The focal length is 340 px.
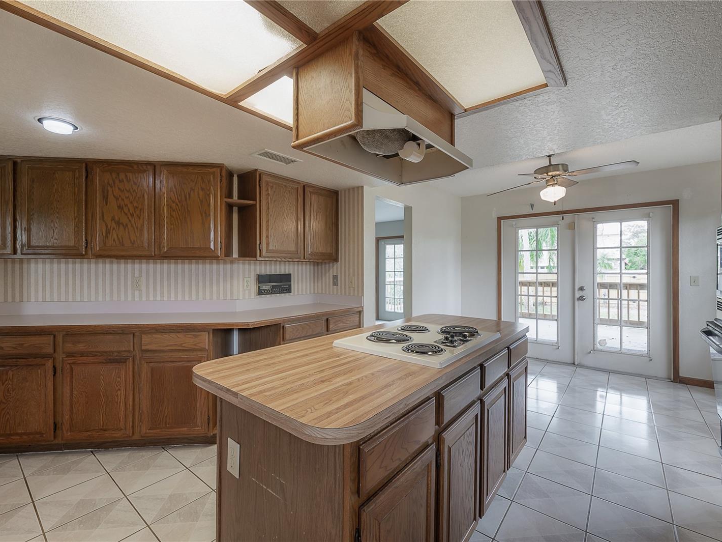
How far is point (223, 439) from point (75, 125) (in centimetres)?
206

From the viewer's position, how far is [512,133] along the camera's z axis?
2215 mm

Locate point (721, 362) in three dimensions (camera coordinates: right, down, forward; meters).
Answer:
(1.71, 0.43, 1.64)

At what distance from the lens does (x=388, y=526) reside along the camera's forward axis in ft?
3.45

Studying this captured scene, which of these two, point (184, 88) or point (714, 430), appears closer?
point (184, 88)

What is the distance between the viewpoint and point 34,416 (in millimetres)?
2360

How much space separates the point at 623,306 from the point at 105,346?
17.6ft

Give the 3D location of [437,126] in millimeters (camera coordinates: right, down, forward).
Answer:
(374, -711, 1686)

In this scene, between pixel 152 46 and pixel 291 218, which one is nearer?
pixel 152 46

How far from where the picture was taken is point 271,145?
244 cm

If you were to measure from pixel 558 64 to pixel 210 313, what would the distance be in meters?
3.04

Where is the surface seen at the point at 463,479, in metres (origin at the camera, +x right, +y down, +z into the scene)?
(0.45, 0.91, 1.50)

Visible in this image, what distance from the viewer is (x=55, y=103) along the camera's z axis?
1734 millimetres

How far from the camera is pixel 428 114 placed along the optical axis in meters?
1.61

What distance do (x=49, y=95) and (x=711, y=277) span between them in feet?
18.9

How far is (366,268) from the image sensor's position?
148 inches

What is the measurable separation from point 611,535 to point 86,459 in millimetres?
3228

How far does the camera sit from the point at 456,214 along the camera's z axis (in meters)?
5.36

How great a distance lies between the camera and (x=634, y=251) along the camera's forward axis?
164 inches

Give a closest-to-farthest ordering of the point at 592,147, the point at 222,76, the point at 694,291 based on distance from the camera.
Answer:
the point at 222,76
the point at 592,147
the point at 694,291

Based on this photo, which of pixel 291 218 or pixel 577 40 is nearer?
pixel 577 40

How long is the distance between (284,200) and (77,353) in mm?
2046

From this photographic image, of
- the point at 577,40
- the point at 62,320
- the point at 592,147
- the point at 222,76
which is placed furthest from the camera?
the point at 592,147
